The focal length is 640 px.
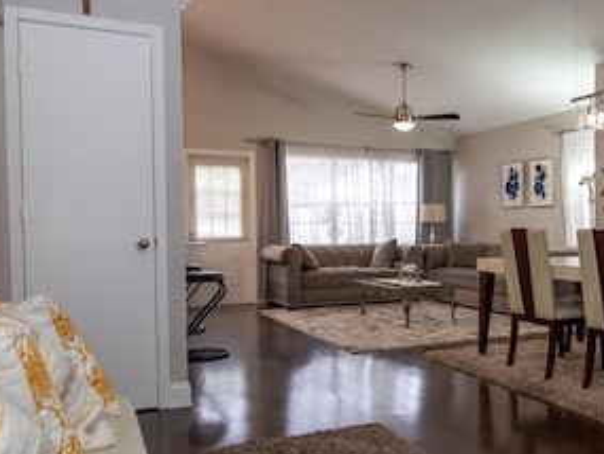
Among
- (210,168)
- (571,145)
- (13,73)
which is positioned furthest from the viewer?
(210,168)

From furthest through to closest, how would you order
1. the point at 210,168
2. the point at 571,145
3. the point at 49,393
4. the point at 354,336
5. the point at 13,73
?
the point at 210,168 → the point at 571,145 → the point at 354,336 → the point at 13,73 → the point at 49,393

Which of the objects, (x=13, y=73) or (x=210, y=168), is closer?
(x=13, y=73)

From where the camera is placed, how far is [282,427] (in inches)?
123

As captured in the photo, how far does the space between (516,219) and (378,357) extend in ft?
14.0

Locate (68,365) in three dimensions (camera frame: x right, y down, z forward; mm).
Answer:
(-608, 377, 1830)

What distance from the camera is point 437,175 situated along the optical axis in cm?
943

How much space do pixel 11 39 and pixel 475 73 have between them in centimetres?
496

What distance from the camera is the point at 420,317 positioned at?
6.66m

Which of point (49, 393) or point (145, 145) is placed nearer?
point (49, 393)

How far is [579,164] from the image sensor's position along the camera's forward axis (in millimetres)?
7002

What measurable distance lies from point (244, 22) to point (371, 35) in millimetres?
1440

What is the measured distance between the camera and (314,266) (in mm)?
7852

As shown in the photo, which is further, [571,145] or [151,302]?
[571,145]

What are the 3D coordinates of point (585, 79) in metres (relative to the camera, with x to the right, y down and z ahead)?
(3.00, -1.56, 6.43)

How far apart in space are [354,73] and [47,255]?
17.5 feet

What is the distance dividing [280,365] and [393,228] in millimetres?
5081

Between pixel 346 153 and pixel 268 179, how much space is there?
4.05 feet

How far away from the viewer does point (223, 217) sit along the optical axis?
28.5 ft

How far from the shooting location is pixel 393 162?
935 centimetres

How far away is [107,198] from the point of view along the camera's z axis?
350 cm

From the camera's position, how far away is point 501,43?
612 centimetres

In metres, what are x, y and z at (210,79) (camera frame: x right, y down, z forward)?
(-1.08, -1.85, 8.52)
